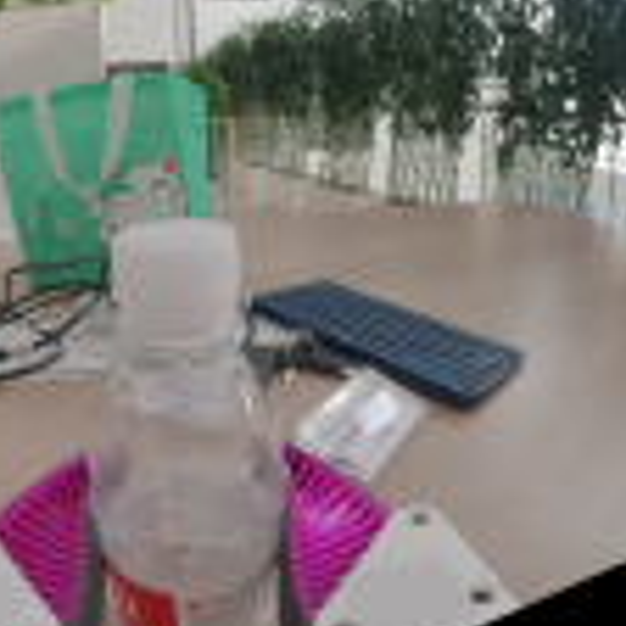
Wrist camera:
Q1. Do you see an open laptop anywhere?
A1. no

Q2. Where in the image do you see a wooden table, and how far from the camera (in cm)?
A2. (572, 366), 42 cm

Q3. At which pixel can you see a dark keyboard, and how far away, in cm?
A3. (394, 338), 44 cm

Q4. Work out how far the green bag at (108, 170) is from the camera's viewpoint. Answer in cm.
A4. approx. 50 cm

Q5. Is it the case that pixel (125, 25) is closer to the camera than pixel (187, 500)?
A5. no

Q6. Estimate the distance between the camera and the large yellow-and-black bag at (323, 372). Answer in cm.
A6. no large yellow-and-black bag in view

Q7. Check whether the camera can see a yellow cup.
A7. no

